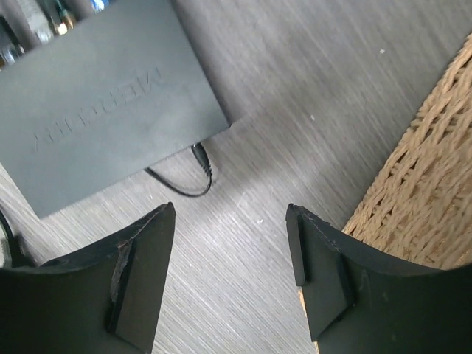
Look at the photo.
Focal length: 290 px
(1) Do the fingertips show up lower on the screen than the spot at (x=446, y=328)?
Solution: no
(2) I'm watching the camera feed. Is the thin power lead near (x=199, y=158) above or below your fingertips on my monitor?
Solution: above
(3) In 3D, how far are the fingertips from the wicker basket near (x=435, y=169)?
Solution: approx. 4.8 inches
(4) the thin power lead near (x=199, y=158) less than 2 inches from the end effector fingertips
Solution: no
